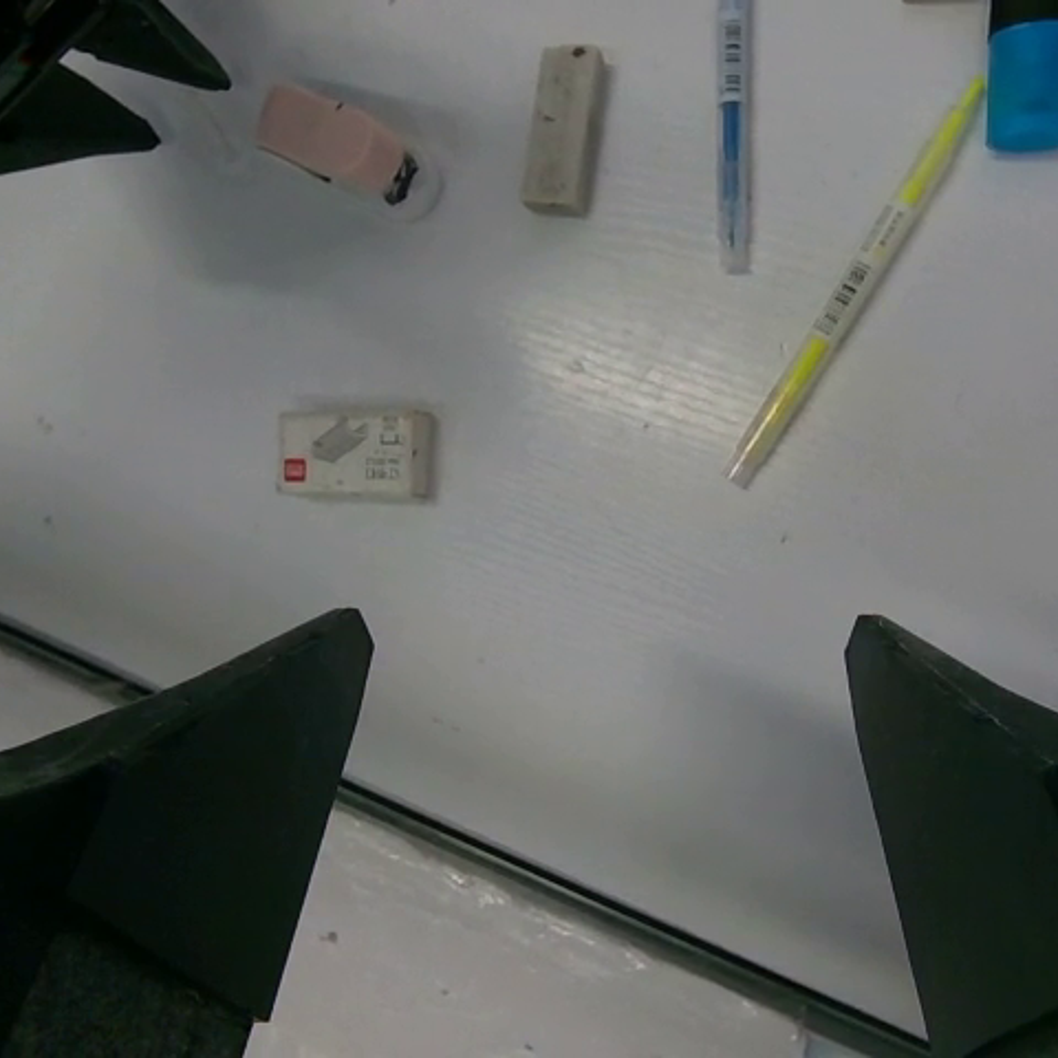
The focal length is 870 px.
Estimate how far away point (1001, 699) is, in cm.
10.3
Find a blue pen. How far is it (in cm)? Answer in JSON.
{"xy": [737, 65], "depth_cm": 27.9}
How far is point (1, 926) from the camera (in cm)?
6.6
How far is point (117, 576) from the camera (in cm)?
35.0
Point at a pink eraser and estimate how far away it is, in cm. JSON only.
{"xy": [320, 133], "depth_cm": 28.4}
